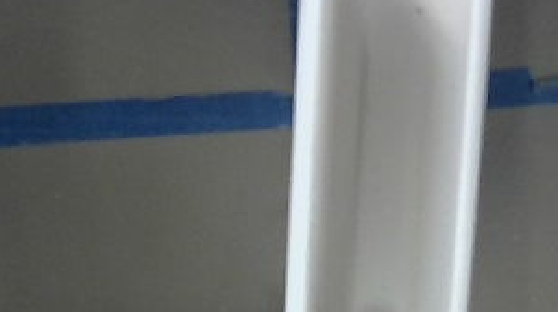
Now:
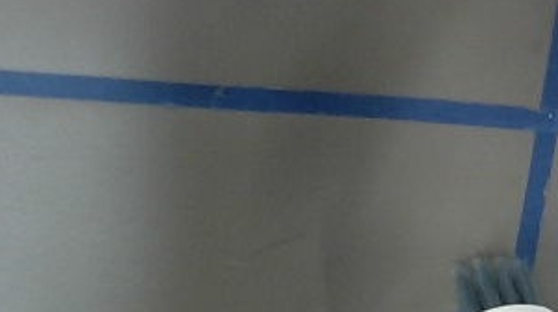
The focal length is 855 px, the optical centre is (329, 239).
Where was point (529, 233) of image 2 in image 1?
hidden
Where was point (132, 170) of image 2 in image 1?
out of view
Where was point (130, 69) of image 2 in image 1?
out of view
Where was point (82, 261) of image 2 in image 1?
out of view
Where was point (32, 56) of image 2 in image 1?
out of view
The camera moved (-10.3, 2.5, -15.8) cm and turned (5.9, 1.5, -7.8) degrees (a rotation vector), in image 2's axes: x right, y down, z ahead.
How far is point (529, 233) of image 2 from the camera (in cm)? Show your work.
Same point in image 1: hidden, so can't triangulate
Estimated depth ~ 37.5 cm
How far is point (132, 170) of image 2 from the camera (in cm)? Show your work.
Same point in image 1: out of view, so can't triangulate
Estimated depth ~ 35.0 cm
